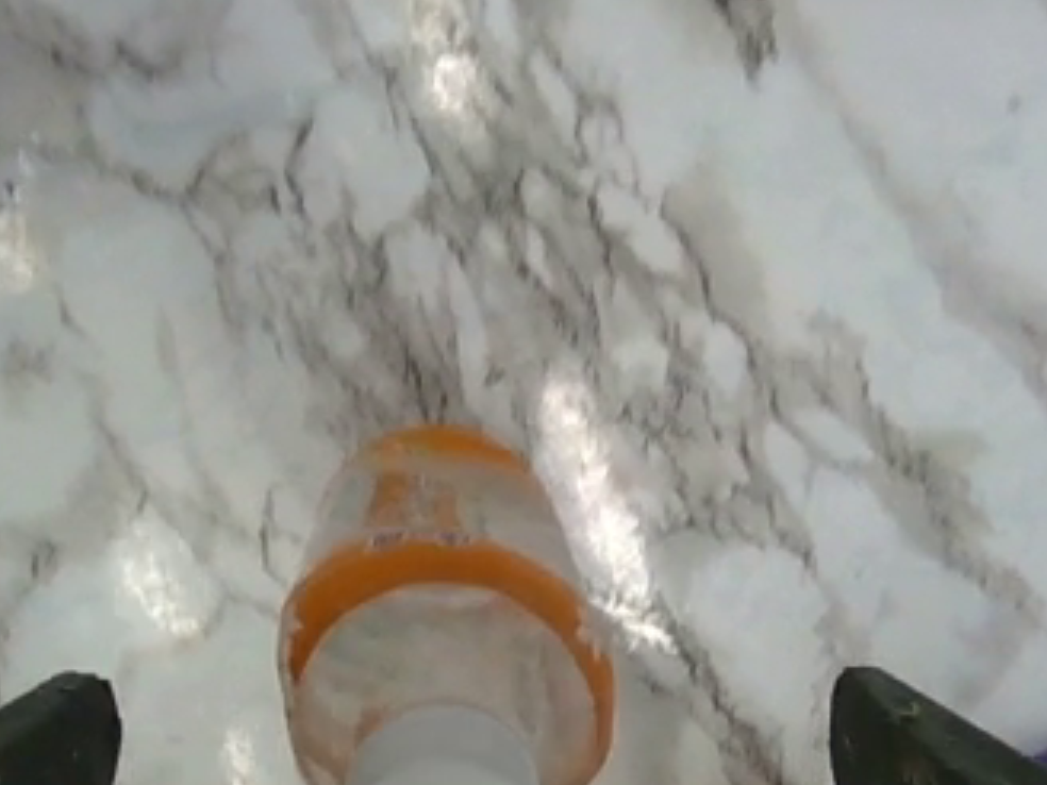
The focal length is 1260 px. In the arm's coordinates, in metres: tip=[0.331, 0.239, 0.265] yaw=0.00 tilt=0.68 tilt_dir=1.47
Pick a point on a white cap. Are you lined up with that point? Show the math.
White cap: at (442, 783)
Spot straight below the gripper: (446, 552)
Gap right in the picture ≈ -0.003 m
Gap up in the picture ≈ -0.022 m
Picture right, in the arm's axes = (cos(yaw), sin(yaw)) = (cos(0.00), sin(0.00)) = (1.000, 0.000)
Picture up, in the arm's axes = (-sin(yaw), cos(yaw)) = (0.000, 1.000)
Move = gap right * picture right + gap up * picture up = -0.003 * (1.000, 0.000) + (-0.022) * (0.000, 1.000) = (-0.003, -0.022) m
Target = tip + move = (0.331, 0.239) + (-0.003, -0.022) = (0.328, 0.217) m
Distance to move = sqrt((-0.003)^2 + (-0.022)^2) = 0.022 m
Lined up (within 0.02 m)? 0.022 >= 0.02, so no
